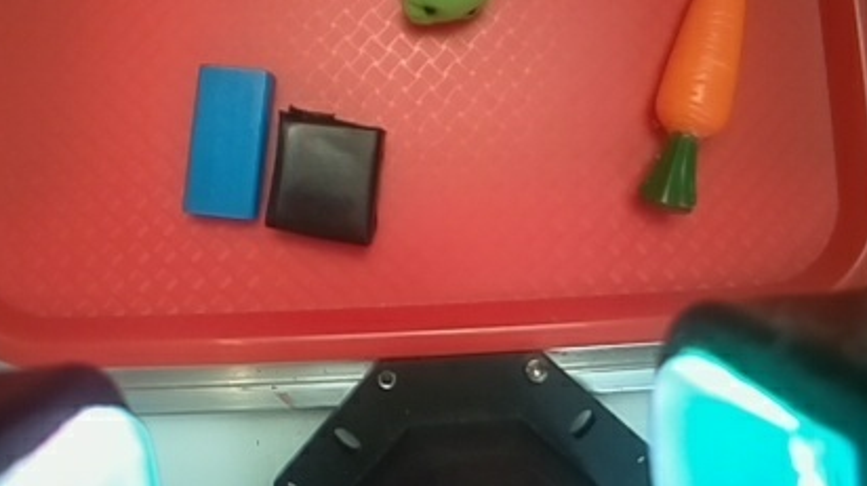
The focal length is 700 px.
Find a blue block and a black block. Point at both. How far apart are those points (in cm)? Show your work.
Blue block: at (230, 139), depth ~ 28.4 cm
Black block: at (329, 175), depth ~ 28.2 cm
Gap across the image ~ 4.3 cm
Depth gap = 28.4 - 28.2 = 0.2 cm
Total distance = sqrt(gap across the image**2 + depth gap**2) = sqrt(4.3**2 + 0.2**2) = 4.3 cm
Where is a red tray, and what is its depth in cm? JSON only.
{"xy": [45, 278], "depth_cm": 28.9}
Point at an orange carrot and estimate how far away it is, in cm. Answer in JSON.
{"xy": [701, 59], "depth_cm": 28.3}
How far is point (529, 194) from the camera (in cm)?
29.4
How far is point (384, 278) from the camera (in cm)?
29.0
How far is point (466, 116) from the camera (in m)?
0.296
